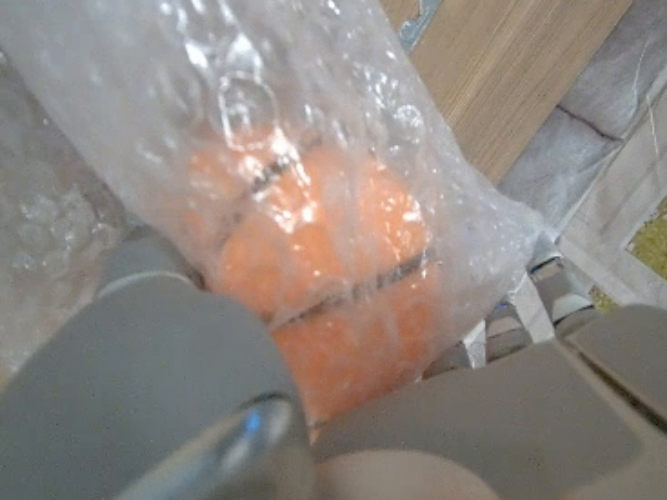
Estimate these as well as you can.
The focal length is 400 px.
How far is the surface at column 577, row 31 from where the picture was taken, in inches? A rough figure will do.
Its depth is about 13 in.
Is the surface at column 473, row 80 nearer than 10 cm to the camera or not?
No
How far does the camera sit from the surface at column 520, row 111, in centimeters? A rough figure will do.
Its depth is about 37 cm.
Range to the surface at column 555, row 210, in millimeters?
Roughly 413 mm from the viewpoint.
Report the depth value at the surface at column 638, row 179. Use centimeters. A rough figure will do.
Its depth is about 35 cm.
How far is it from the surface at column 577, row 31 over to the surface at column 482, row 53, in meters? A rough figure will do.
I'd say 0.13 m.
